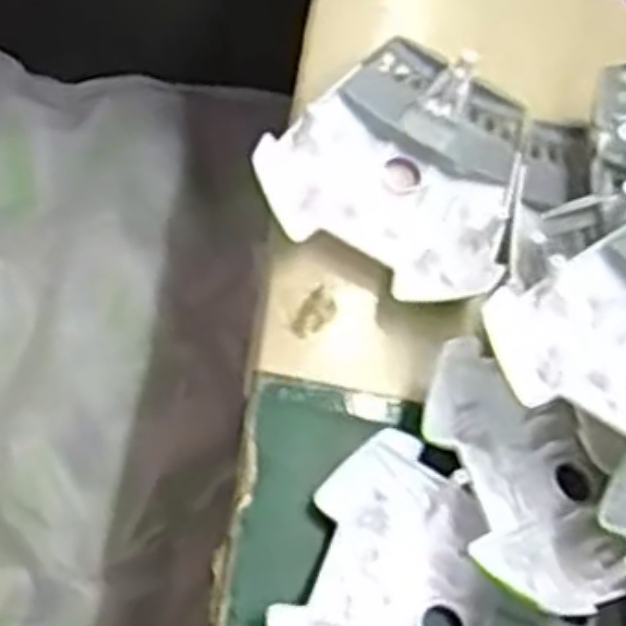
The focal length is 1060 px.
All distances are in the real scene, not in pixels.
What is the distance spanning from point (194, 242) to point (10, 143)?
135mm

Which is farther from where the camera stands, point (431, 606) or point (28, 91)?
point (28, 91)

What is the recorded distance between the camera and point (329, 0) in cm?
47.3

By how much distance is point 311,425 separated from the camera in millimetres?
402

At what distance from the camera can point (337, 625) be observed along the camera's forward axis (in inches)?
14.07

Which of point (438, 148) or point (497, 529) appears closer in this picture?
point (497, 529)

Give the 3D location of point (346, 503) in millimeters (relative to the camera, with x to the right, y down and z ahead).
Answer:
(12, 67, 378)

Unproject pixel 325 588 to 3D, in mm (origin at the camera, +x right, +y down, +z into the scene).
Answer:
(4, 93, 362)

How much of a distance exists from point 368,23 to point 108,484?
29.2 centimetres

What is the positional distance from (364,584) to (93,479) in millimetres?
265

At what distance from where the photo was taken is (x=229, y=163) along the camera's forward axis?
71.7 cm

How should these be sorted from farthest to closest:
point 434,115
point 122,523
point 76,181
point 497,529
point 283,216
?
1. point 76,181
2. point 122,523
3. point 434,115
4. point 283,216
5. point 497,529

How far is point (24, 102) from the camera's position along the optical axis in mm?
696

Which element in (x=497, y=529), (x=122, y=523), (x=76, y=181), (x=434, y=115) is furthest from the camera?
(x=76, y=181)

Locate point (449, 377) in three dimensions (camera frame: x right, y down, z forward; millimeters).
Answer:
(50, 24, 393)

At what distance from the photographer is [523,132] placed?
1.475ft

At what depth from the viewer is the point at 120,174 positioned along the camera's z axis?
666 millimetres

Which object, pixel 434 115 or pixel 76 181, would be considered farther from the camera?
pixel 76 181

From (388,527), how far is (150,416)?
0.253m

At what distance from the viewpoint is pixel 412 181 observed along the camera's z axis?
1.441ft

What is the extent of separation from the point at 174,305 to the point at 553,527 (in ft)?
1.043

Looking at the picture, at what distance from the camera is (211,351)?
2.119 feet

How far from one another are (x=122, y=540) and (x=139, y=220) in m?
0.193
